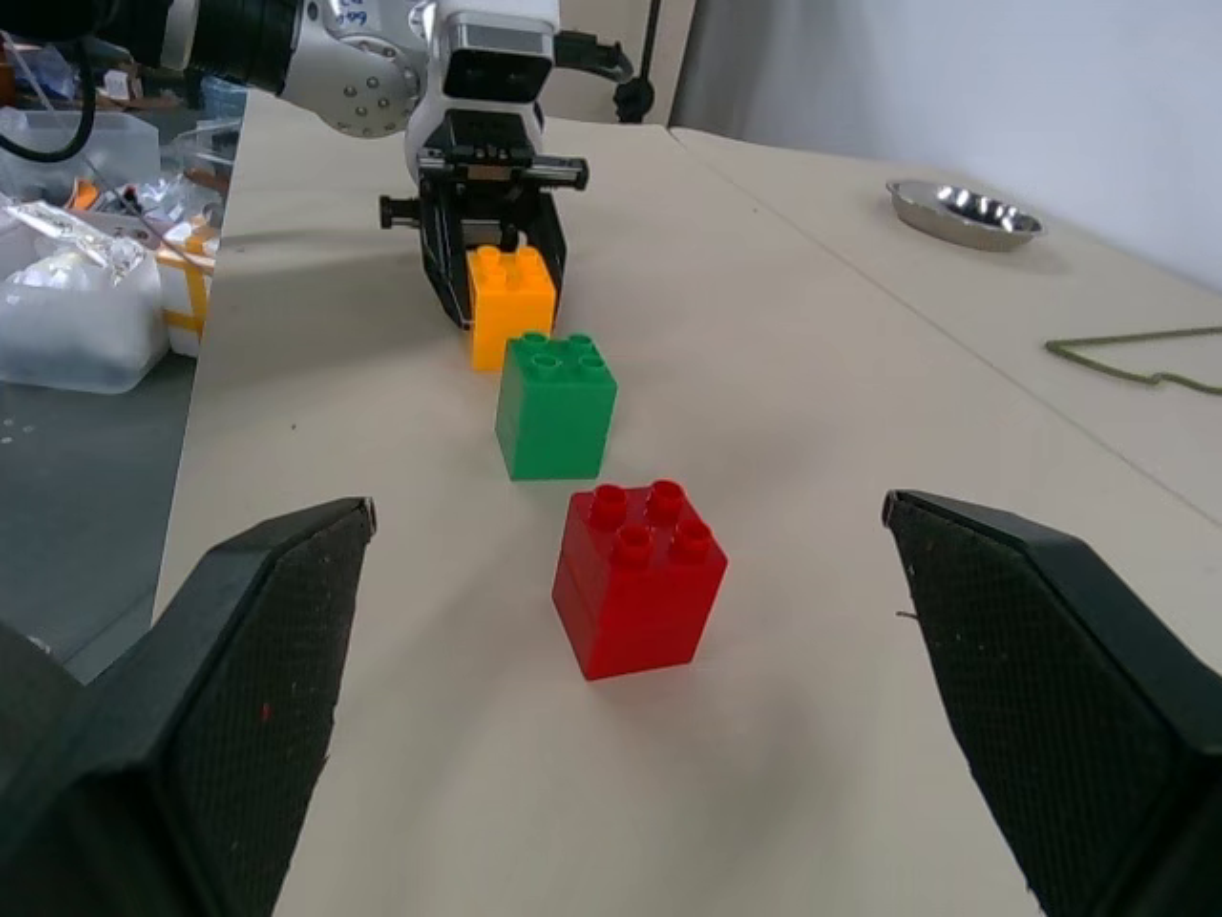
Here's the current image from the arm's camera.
Question: gripper aperture needed for the green cube located at (x=558, y=383)?
1. 0.8 inches 2. 1.6 inches 3. 3.2 inches 4. 6.5 inches
Answer: 2.

Question: Give me the range from the camera to the green cube located at (x=558, y=383).
1. 9.5 inches 2. 20.1 inches
Answer: 1.

